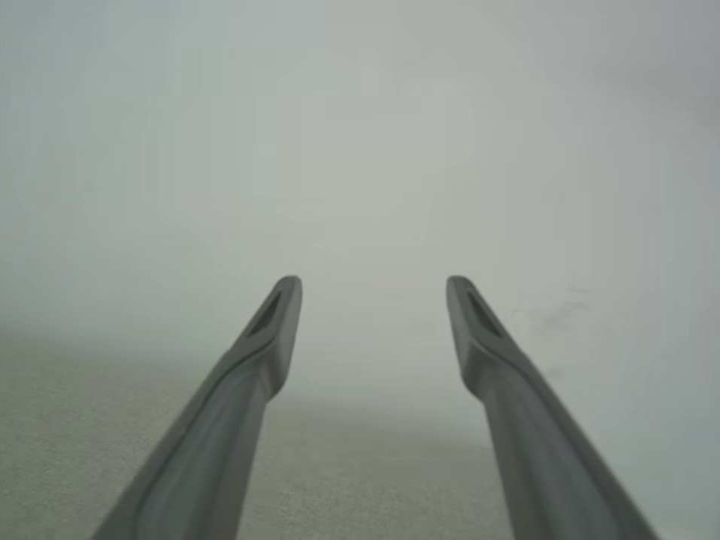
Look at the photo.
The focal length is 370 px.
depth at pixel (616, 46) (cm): 46.3
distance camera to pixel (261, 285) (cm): 59.4
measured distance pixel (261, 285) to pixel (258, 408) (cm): 53.8
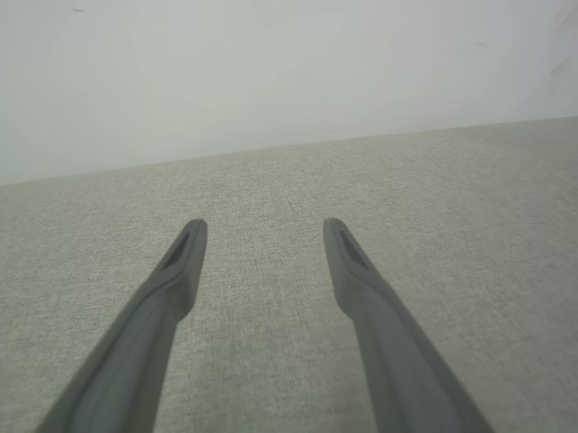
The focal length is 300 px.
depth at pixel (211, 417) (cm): 12.1
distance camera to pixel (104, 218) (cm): 23.8
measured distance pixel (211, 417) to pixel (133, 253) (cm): 12.3
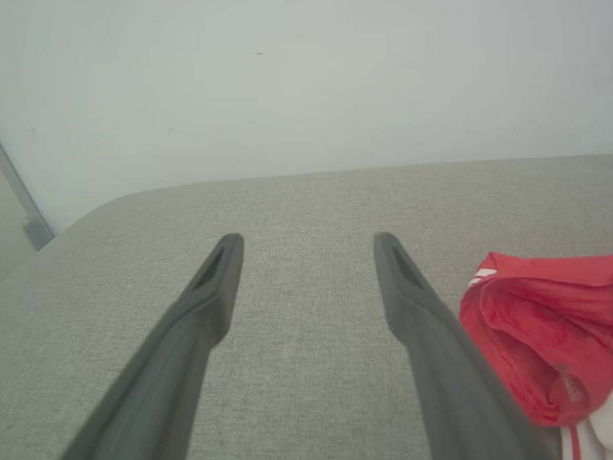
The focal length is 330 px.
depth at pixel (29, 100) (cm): 67.7
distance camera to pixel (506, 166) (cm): 43.8
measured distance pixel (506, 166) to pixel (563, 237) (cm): 18.7
